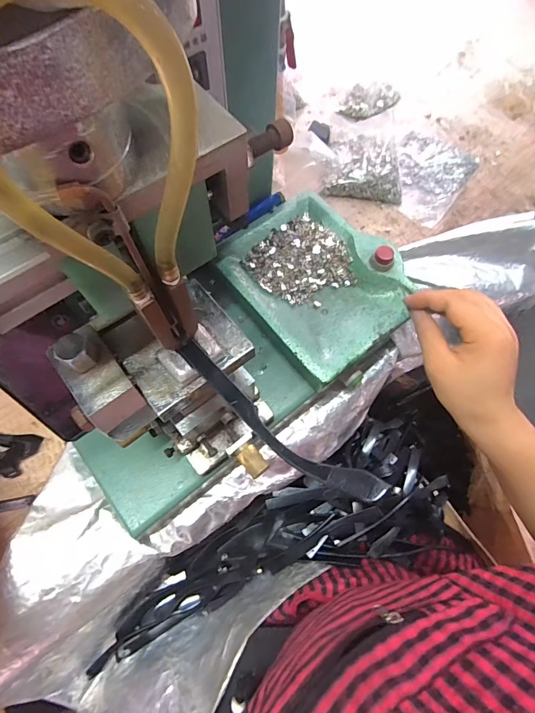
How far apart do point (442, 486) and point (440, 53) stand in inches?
34.65

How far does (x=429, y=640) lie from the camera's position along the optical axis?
0.768ft

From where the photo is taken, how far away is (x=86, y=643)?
1.523 feet

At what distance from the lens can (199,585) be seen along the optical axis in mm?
479

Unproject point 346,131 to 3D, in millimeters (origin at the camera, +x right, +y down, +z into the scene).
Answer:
(135, -385, 647)

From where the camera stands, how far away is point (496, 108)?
80.5 cm

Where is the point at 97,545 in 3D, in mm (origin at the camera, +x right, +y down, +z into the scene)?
(-165, 184, 368)

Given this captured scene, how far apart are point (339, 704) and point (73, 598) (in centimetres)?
26.5

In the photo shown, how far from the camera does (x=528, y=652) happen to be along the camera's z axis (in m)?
0.211

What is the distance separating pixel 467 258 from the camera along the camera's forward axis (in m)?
0.532

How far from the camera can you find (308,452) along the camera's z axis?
16.90 inches

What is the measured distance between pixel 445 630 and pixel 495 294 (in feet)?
1.402

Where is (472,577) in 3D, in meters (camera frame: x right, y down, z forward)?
(0.152, 0.164, 0.280)

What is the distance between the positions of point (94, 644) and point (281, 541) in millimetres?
266

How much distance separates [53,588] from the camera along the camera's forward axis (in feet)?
1.159

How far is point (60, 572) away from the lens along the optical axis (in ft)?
1.168

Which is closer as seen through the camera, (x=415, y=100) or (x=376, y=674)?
(x=376, y=674)

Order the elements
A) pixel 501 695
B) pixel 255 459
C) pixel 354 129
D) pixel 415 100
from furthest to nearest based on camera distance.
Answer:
1. pixel 415 100
2. pixel 354 129
3. pixel 255 459
4. pixel 501 695

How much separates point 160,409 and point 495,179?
0.743 m

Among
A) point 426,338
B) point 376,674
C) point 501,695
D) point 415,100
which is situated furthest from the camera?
point 415,100

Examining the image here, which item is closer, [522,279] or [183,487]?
[183,487]

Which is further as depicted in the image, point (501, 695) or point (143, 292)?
point (501, 695)

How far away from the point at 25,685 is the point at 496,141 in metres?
1.101
